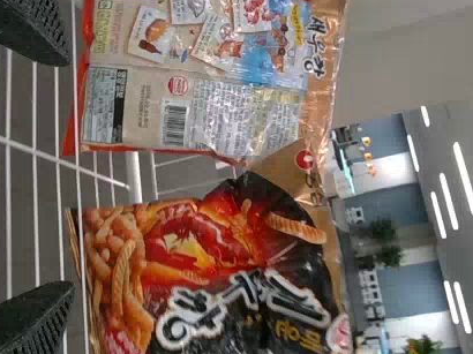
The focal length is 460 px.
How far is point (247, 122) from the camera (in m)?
0.36
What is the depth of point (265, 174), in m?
0.32
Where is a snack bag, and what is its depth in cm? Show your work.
Position in the image: (222, 278)
Endpoints: (91, 312), (340, 263)
Size in the image = √((340 - 91)² + (312 - 263)²) = 254 px
Physical size ≈ 16.9 cm
Distance from the camera = focal length · physical size / size in the image = 460 · 16.9 / 254 = 30.6 cm
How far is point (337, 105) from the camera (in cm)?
193.8
